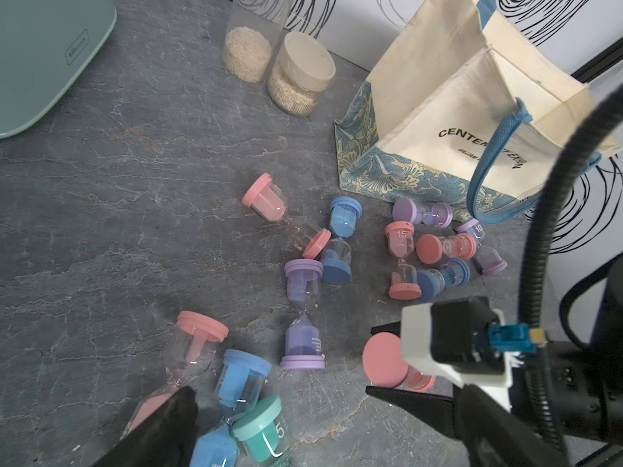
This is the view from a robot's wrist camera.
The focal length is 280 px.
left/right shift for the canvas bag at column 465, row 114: Right by 16.2 cm.
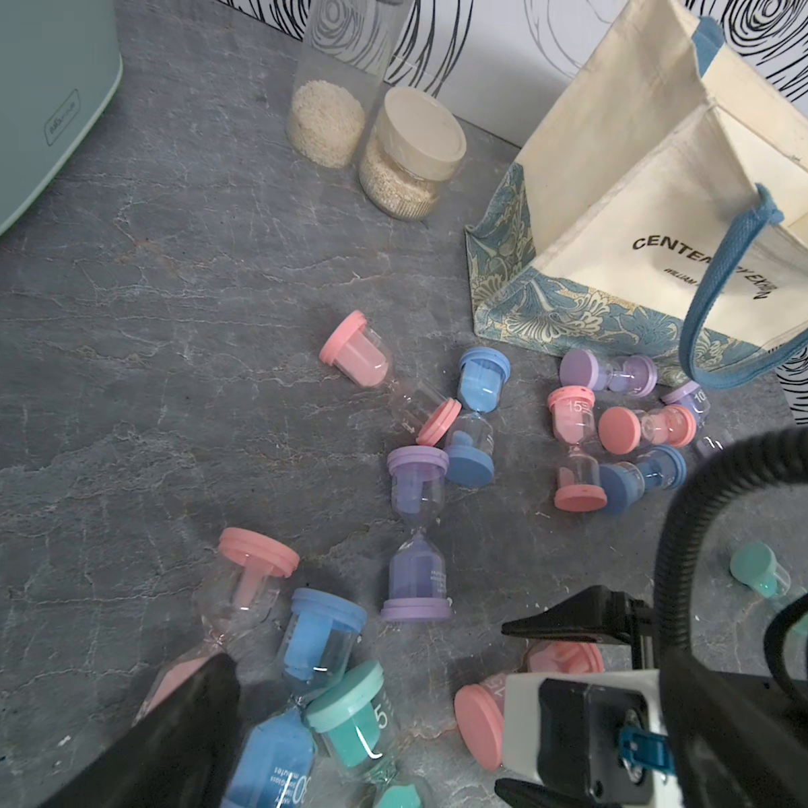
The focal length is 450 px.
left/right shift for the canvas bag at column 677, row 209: Right by 16.6 cm.
